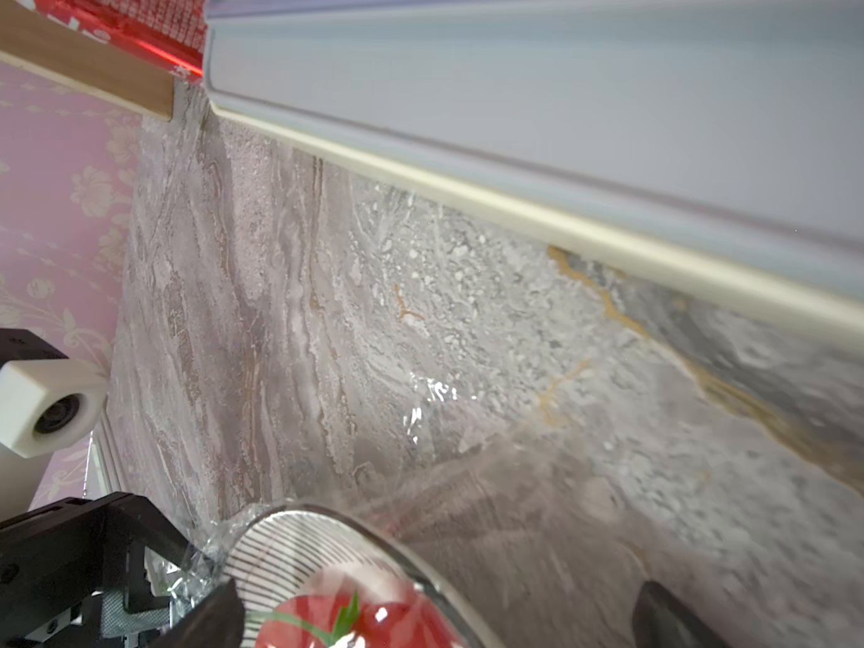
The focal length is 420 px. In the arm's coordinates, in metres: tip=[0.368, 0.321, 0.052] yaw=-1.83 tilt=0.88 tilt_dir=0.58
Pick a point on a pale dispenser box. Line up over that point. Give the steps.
Pale dispenser box: pixel (611, 129)
Spot straight below the gripper: (522, 562)
Gap right in the picture ≈ 0.050 m
Gap up in the picture ≈ 0.072 m
Picture right, in the arm's axes = (cos(yaw), sin(yaw)) = (cos(-1.83), sin(-1.83)) = (-0.256, -0.967)
Picture up, in the arm's axes = (-sin(yaw), cos(yaw)) = (0.967, -0.256)
Move = gap right × picture right + gap up × picture up = 0.050 × (-0.256, -0.967) + 0.072 × (0.967, -0.256) = (0.057, -0.067) m
Target = tip + move = (0.368, 0.321) + (0.057, -0.067) = (0.425, 0.254) m
Distance to move = √(0.057² + (-0.067)²) = 0.088 m
Already lined up (within 0.02 m)? 0.088 ≥ 0.02, so no
